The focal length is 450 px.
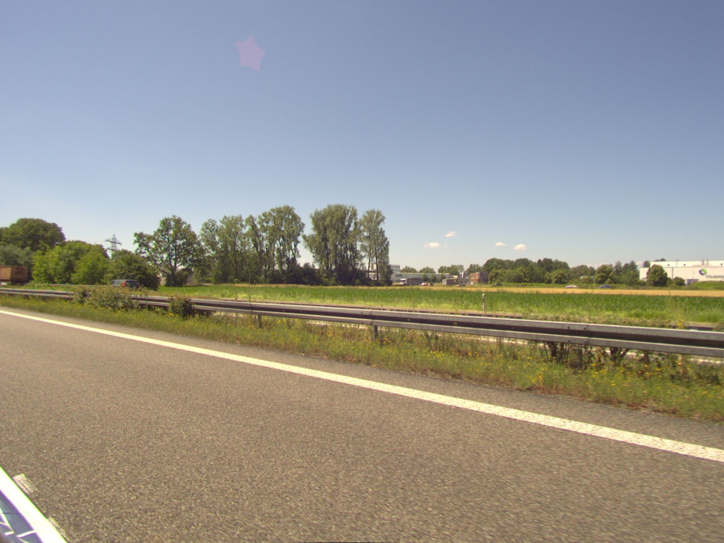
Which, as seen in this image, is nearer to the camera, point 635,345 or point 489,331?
point 635,345

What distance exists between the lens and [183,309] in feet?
45.0

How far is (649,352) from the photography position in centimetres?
640

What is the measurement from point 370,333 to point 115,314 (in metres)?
10.4

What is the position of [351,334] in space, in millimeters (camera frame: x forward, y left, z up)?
(9907, 239, -1328)

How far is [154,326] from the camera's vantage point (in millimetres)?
12473

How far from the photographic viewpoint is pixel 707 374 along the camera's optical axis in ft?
19.8

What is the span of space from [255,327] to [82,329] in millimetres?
5076

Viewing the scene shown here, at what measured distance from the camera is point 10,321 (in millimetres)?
14999

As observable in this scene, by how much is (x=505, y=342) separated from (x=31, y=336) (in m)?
11.0

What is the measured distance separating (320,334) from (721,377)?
7359 mm

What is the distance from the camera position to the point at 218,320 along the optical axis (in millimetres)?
13200

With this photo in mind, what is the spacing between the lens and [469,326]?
7751mm

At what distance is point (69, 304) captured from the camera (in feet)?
67.4

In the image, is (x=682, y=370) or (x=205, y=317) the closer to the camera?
(x=682, y=370)

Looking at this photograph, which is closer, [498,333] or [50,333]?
[498,333]

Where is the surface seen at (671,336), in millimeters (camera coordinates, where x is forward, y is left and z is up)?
(5974, -4001, -819)

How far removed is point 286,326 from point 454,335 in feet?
15.7

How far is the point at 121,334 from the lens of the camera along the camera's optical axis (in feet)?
37.1

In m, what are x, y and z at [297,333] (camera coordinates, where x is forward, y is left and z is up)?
(11.06, 1.58, -1.48)

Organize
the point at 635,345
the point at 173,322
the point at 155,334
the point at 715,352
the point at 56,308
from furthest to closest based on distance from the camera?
1. the point at 56,308
2. the point at 173,322
3. the point at 155,334
4. the point at 635,345
5. the point at 715,352

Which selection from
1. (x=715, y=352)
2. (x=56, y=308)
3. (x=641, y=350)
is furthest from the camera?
(x=56, y=308)

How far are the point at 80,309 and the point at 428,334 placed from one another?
14476 millimetres
